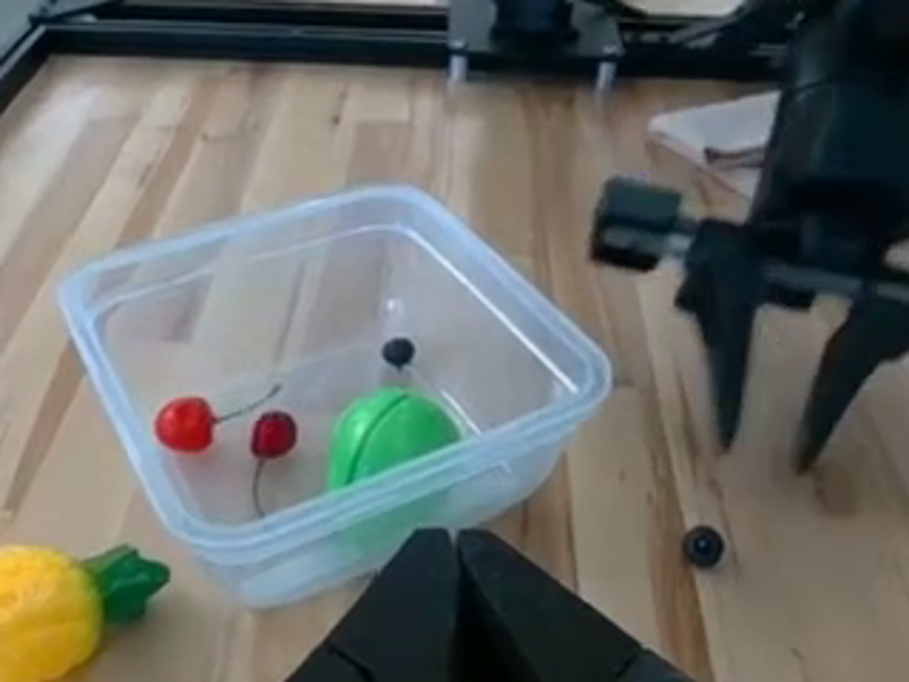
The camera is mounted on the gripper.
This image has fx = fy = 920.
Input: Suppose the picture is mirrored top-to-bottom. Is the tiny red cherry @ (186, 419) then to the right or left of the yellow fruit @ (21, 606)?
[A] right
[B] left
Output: [A] right
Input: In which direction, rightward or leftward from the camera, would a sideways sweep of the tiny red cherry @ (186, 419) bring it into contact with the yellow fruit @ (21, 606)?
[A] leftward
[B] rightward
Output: [A] leftward
